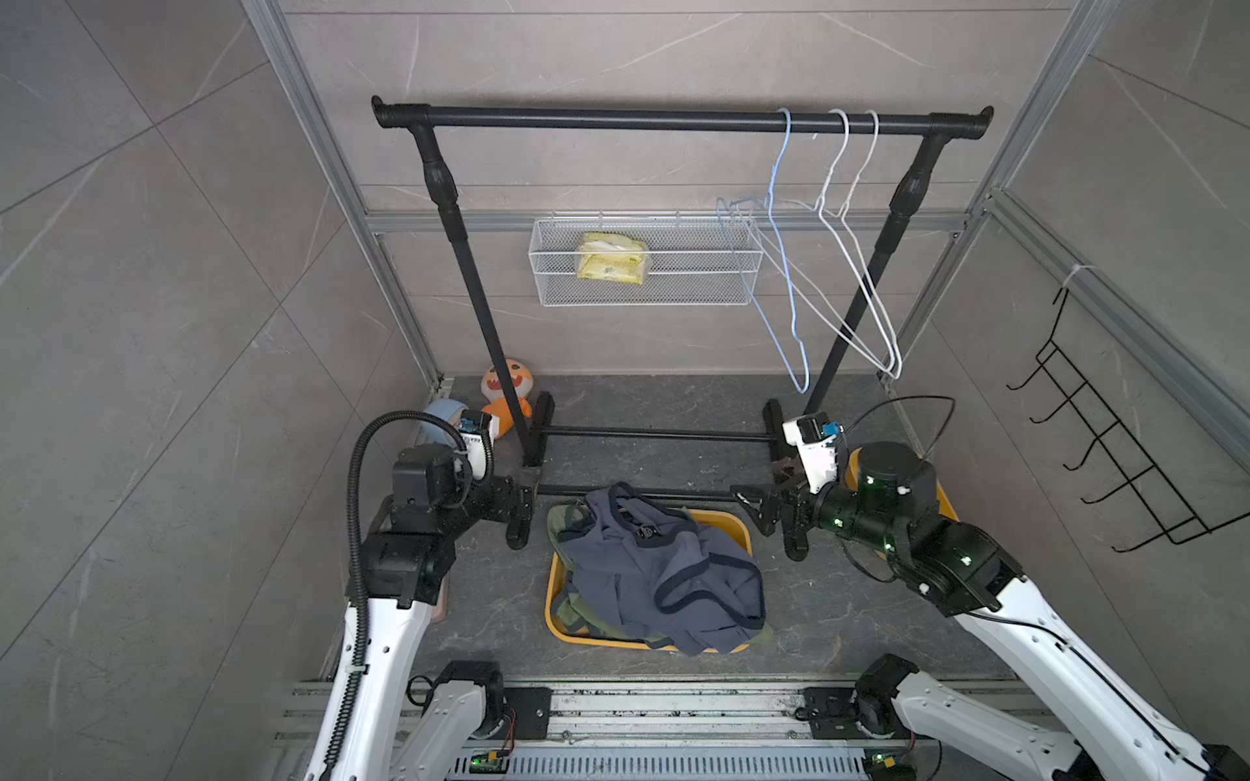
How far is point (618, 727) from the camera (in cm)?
74.5
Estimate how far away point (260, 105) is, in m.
0.705
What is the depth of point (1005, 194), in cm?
86.9
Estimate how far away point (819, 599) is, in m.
0.876
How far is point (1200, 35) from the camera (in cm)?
57.5
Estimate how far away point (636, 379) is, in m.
1.219
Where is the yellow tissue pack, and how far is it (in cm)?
(603, 256), 87.9 cm
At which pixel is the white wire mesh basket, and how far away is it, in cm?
(590, 262), 88.3 cm
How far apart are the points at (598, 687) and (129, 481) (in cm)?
68.1
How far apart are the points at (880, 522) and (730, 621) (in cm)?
30.3
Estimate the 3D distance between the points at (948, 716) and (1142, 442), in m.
0.460
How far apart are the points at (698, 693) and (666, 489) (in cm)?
38.4
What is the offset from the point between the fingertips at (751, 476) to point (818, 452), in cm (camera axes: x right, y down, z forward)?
5.5, -4.2, -9.9
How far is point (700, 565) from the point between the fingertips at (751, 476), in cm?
15.5
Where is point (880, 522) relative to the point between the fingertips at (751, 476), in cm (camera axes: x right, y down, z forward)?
10.5, 3.1, -14.8
